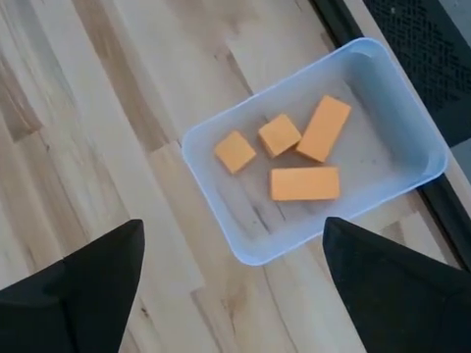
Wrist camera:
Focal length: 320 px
[request] If someone pokes the right side of the orange block @ x=323, y=130 from the camera's perspective, does it slide closer or farther with respect to the small orange-yellow cube @ x=235, y=153?
[reply] closer
[request] If an outpainting tool extended the scene outward past the orange block @ x=323, y=130, away from the small orange-yellow cube @ x=235, y=153, which border would grow, right or left?
[reply] right
